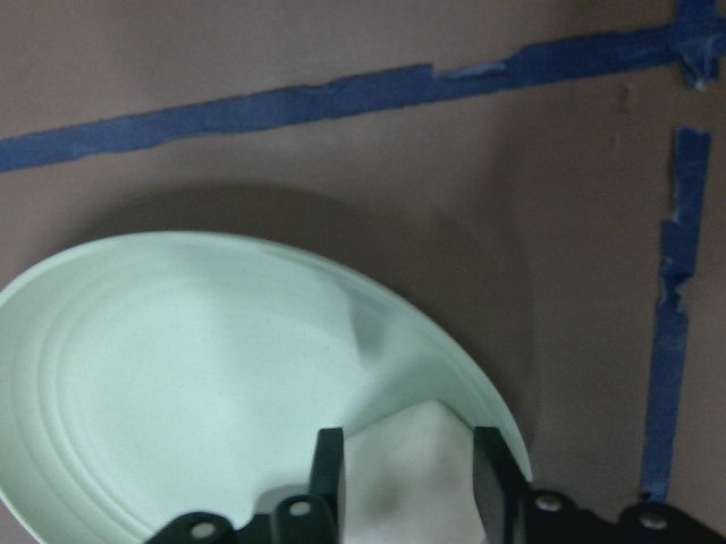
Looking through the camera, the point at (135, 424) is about 20 cm away.
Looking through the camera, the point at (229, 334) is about 18 cm away.
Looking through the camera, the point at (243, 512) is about 22 cm away.
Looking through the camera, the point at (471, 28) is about 13 cm away.
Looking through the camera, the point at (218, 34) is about 14 cm away.
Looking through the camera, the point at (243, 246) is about 15 cm away.
